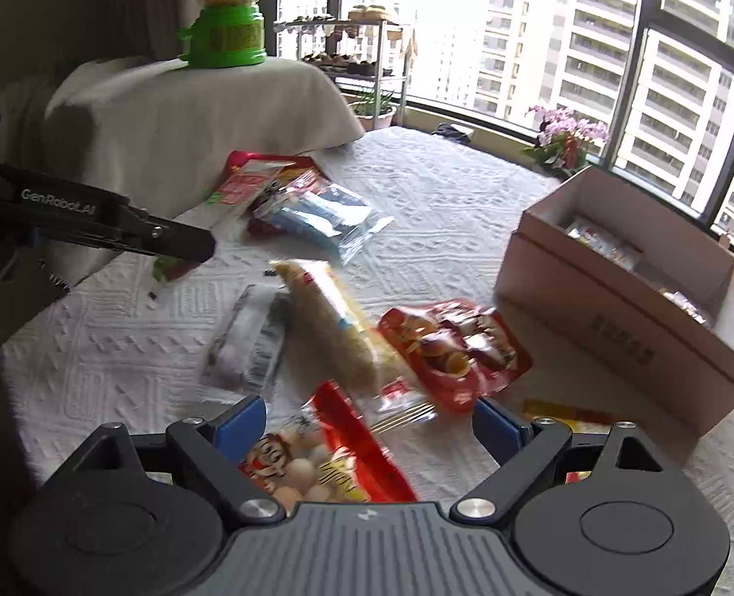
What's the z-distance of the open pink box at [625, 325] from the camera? 7.2in
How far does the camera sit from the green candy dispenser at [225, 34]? 10.5in
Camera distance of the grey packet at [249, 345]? 7.7in
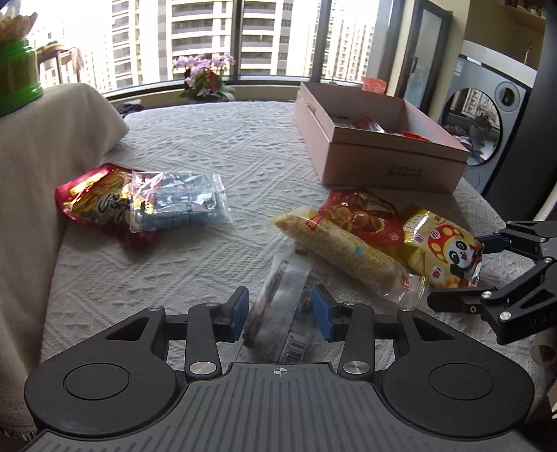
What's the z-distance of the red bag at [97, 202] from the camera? 7.5in
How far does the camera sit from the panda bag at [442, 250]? 7.2in
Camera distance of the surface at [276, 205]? 9.4in
